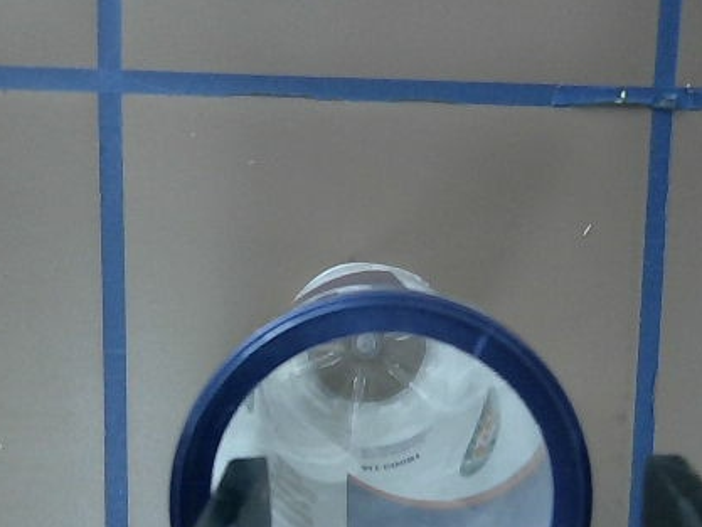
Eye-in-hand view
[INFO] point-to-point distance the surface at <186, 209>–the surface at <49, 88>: 0.08 m
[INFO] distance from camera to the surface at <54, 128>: 0.35 m
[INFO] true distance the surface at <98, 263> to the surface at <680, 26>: 0.28 m
